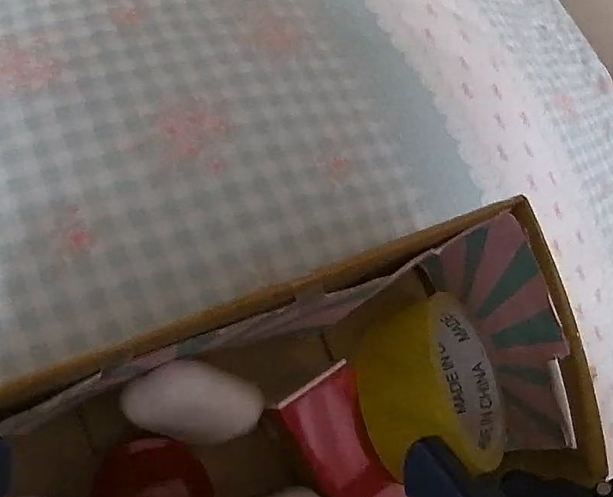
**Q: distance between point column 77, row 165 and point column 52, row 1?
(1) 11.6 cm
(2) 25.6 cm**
(1)

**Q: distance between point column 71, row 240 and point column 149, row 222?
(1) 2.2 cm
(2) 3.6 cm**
(2)

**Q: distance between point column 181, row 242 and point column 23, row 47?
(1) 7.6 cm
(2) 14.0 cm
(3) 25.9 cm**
(2)

